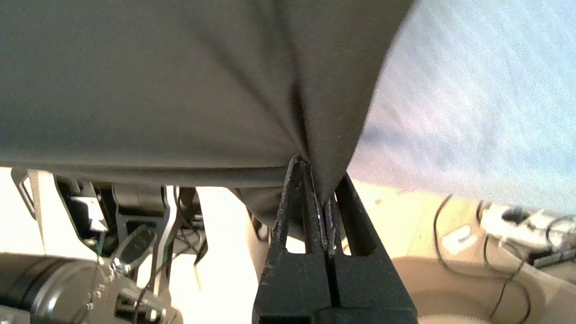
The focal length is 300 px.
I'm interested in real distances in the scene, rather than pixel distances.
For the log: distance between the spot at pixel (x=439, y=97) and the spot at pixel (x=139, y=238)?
387 millimeters
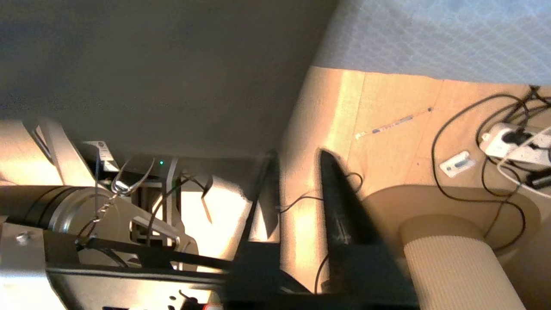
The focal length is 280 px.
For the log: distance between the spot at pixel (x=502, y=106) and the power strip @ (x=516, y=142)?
137 millimeters
